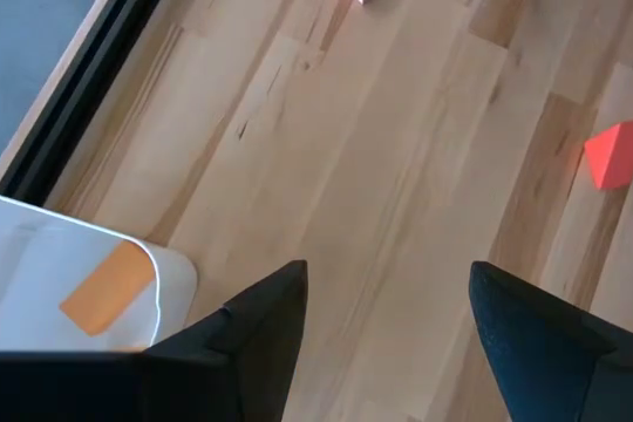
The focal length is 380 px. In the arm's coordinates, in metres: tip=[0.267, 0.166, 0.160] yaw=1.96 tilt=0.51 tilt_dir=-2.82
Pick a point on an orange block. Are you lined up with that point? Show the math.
Orange block: at (95, 304)
Where the gripper would land: (366, 278)
Error right in the picture: about -0.185 m
Error up in the picture: about -0.017 m
Picture right, in the arm's axes = (cos(yaw), sin(yaw)) = (cos(1.96), sin(1.96)) = (-0.379, 0.925)
Picture up, in the arm's axes = (-sin(yaw), cos(yaw)) = (-0.925, -0.379)
Move = error right * picture right + error up * picture up = -0.185 * (-0.379, 0.925) + (-0.017) * (-0.925, -0.379) = (0.086, -0.165) m
New position = tip + move = (0.267, 0.166) + (0.086, -0.165) = (0.353, 0.001) m
Distance to move = sqrt(0.086^2 + (-0.165)^2) = 0.186 m
Lined up (within 0.02 m)? 0.186 >= 0.02, so no
